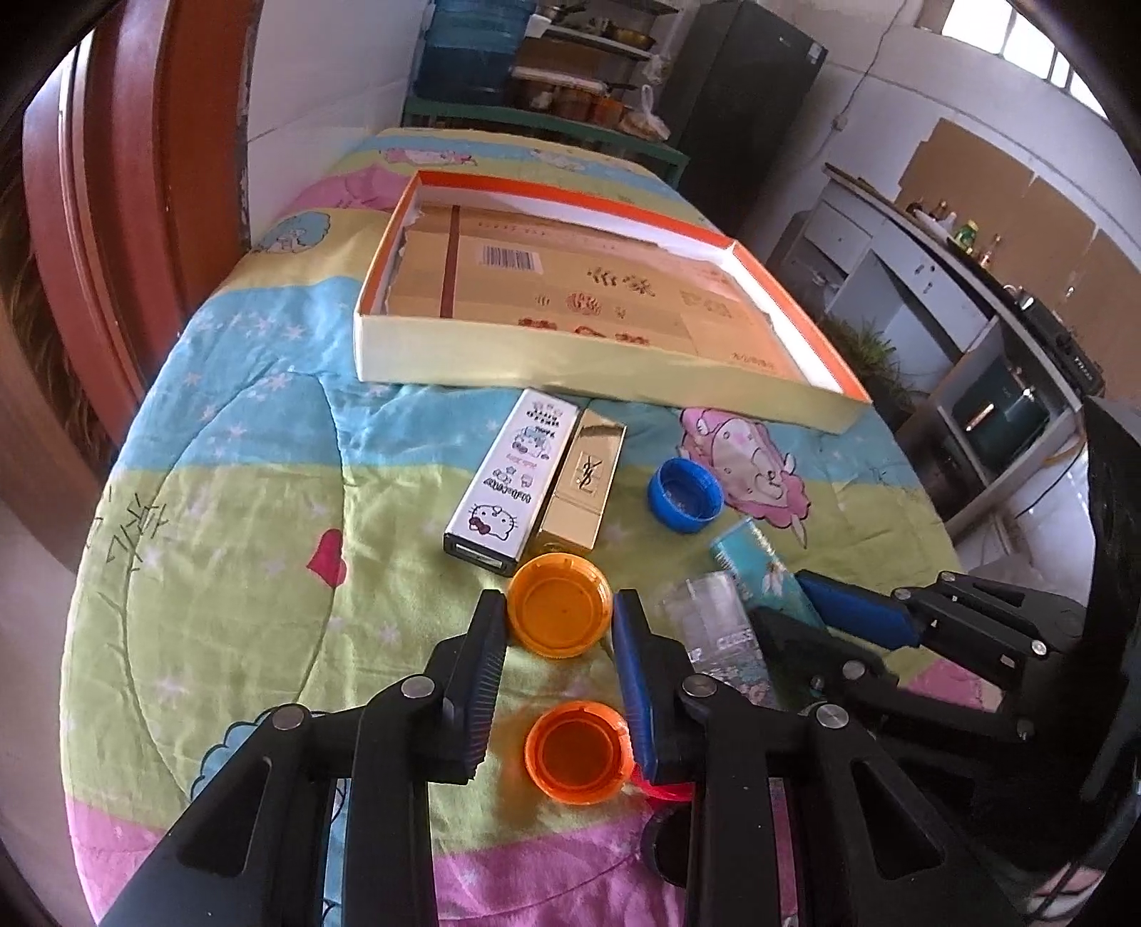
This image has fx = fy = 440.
Assuming they are the same real size, which would fill more of this camera's frame, the blue cap at (684,493) or the orange cap at (560,607)?
The orange cap.

If depth is the z coordinate along the optical axis, pointing away from the lens, is the depth of the blue cap at (684,493) lower than that of the orange cap at (560,607)?
No.

